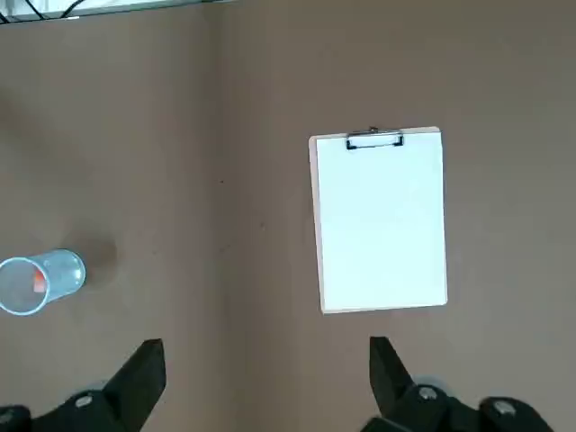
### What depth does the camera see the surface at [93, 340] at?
0.63m

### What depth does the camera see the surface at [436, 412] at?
0.09m

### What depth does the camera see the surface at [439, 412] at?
0.09m

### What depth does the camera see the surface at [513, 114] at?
0.59m

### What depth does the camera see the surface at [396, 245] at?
0.60m

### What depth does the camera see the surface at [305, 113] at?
0.59m

